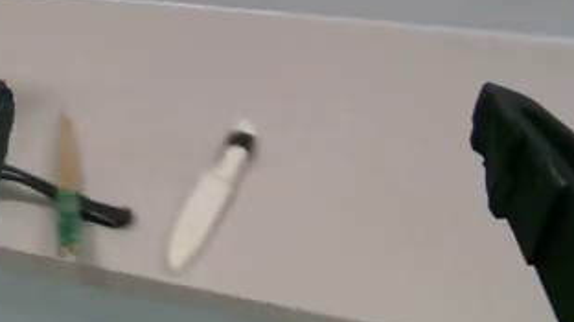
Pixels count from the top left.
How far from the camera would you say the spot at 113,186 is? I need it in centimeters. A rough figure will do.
About 44 cm from the camera.

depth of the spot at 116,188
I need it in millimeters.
Roughly 442 mm.

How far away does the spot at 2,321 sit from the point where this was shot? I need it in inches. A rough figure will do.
Its depth is about 17 in.

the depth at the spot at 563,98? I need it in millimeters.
It's about 651 mm away.

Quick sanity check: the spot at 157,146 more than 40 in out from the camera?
no

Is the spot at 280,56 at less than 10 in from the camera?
no

